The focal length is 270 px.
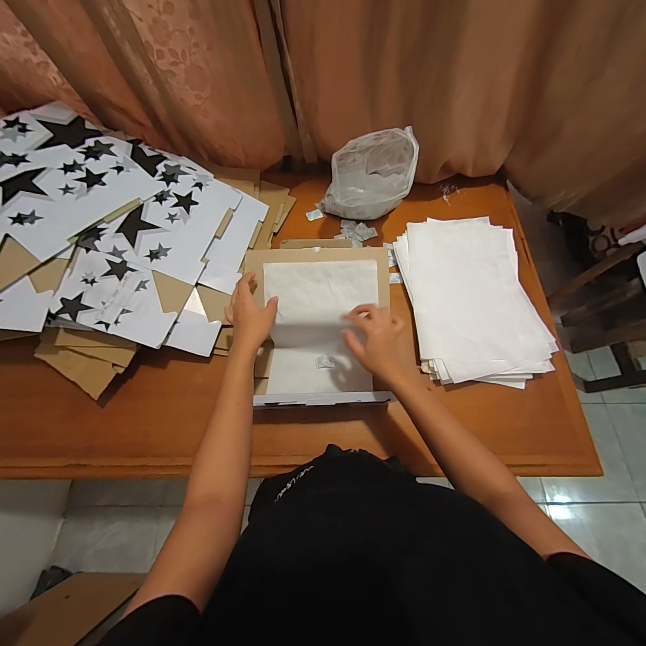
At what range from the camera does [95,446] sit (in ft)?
1.792

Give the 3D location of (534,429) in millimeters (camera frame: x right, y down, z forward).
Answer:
(427, 215, 554)

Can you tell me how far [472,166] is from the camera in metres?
0.714

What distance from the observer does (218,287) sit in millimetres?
612

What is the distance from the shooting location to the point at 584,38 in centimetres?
48.0

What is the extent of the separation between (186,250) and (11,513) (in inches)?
51.61

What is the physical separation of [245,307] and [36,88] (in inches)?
30.10

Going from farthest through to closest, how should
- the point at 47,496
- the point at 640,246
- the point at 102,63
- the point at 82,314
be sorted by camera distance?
the point at 47,496 > the point at 640,246 > the point at 102,63 > the point at 82,314

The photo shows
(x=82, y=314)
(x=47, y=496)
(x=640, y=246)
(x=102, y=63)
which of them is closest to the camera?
(x=82, y=314)

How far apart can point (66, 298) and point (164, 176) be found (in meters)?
0.339

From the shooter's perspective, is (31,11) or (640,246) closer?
(31,11)

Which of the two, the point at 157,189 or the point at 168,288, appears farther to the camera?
the point at 157,189

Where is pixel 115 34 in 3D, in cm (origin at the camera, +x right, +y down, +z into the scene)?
(-38.2, -53.0, 50.5)

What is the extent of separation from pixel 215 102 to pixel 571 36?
0.690m

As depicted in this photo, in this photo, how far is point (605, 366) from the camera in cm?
130.8

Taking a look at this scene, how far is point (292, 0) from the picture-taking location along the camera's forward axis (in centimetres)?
43.9

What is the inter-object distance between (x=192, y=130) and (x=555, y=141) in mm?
874

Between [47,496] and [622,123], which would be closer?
[622,123]

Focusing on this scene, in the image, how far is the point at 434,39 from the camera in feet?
1.515

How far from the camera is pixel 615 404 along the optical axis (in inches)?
53.06

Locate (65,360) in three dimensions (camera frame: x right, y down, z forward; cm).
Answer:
(-52.3, 7.7, 55.8)

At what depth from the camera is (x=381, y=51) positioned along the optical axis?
0.515 m

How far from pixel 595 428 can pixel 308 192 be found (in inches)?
63.79
